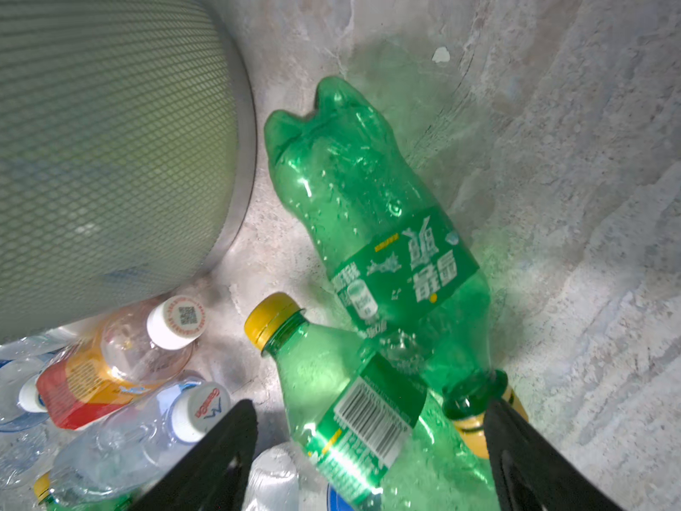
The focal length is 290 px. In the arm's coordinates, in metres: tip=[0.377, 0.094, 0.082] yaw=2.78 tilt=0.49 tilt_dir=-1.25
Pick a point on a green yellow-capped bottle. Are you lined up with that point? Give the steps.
Green yellow-capped bottle: pixel (347, 399)
Spot straight below the gripper: (391, 366)
Gap right in the image ~ -0.016 m
Gap up in the image ~ -0.011 m
Image right, in the arm's axes = (cos(yaw), sin(yaw)) = (cos(2.78), sin(2.78)) = (-0.935, 0.354)
Image up, in the arm's axes = (-sin(yaw), cos(yaw)) = (-0.354, -0.935)
Move = gap right * image right + gap up * image up = -0.016 * (-0.935, 0.354) + (-0.011) * (-0.354, -0.935) = (0.019, 0.005) m
New position = tip + move = (0.377, 0.094) + (0.019, 0.005) = (0.396, 0.099) m
Length of the move = sqrt(0.019**2 + 0.005**2) = 0.01965 m
Lined up (within 0.02 m)? 0.01965 < 0.02, so yes
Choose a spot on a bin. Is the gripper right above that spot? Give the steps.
Bin: pixel (81, 133)
Spot straight below the gripper: (391, 366)
Gap right in the image ~ -0.097 m
Gap up in the image ~ 0.089 m
Image right, in the arm's axes = (cos(yaw), sin(yaw)) = (cos(2.78), sin(2.78)) = (-0.935, 0.354)
Image up, in the arm's axes = (-sin(yaw), cos(yaw)) = (-0.354, -0.935)
Move = gap right * image right + gap up * image up = -0.097 * (-0.935, 0.354) + 0.089 * (-0.354, -0.935) = (0.059, -0.118) m
New position = tip + move = (0.377, 0.094) + (0.059, -0.118) = (0.436, -0.024) m
Length of the move = sqrt(0.059**2 + (-0.118)**2) = 0.132 m
Lined up (within 0.02 m)? 0.132 >= 0.02, so no
